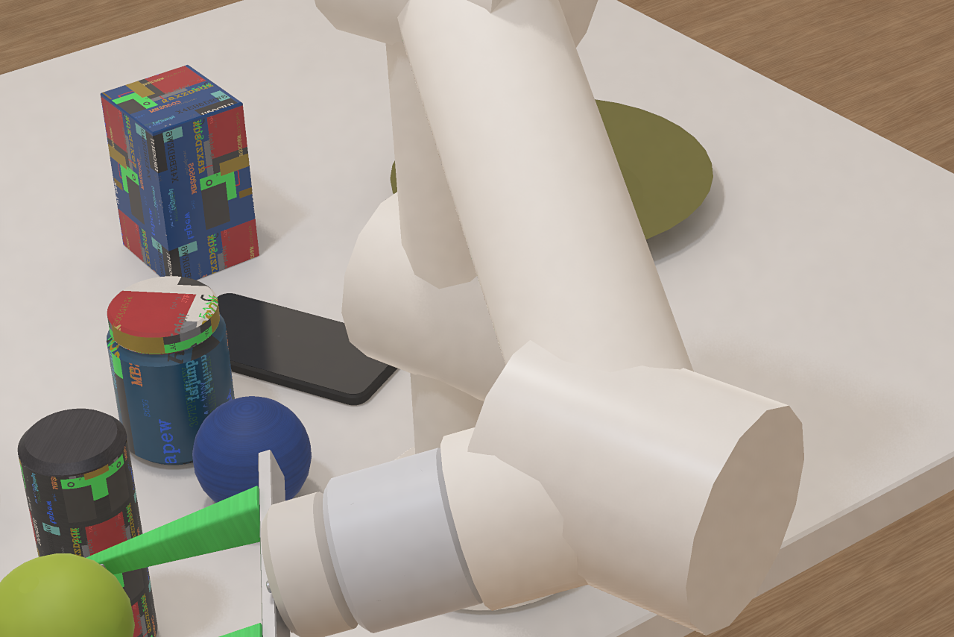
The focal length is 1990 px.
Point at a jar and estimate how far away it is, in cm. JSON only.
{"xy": [167, 364], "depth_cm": 112.6}
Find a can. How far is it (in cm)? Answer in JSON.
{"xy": [85, 495], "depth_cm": 96.2}
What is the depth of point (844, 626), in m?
2.213
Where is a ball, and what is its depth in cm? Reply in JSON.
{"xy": [241, 442], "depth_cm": 109.0}
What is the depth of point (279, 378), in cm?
123.1
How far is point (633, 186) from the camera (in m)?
1.420
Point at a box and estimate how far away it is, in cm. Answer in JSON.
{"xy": [181, 173], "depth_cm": 129.5}
